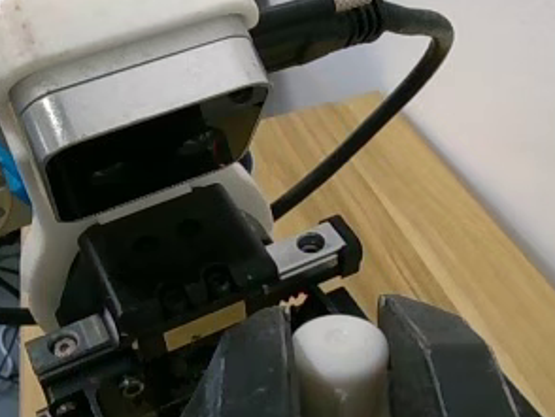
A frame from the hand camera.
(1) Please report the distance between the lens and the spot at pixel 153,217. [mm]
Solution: 159
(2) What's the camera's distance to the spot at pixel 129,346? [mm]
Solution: 146
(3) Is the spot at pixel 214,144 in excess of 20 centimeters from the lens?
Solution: no
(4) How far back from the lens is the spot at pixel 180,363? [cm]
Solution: 15.3
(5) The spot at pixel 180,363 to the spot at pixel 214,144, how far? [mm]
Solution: 47
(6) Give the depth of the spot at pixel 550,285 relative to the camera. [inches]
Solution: 15.3
